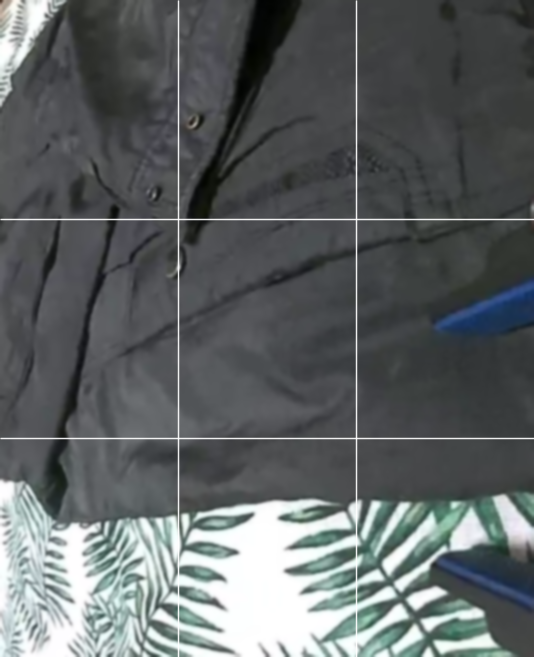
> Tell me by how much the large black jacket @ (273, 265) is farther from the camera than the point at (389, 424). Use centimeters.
4.4 cm
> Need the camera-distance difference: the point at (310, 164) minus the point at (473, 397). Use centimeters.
5.2 cm
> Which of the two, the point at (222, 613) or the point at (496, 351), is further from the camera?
the point at (222, 613)
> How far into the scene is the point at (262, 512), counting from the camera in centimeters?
18.0 cm
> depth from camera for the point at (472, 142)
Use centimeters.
12.8 cm
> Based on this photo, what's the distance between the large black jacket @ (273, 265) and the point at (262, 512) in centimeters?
8.8 cm
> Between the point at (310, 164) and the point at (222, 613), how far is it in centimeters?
17.4 cm
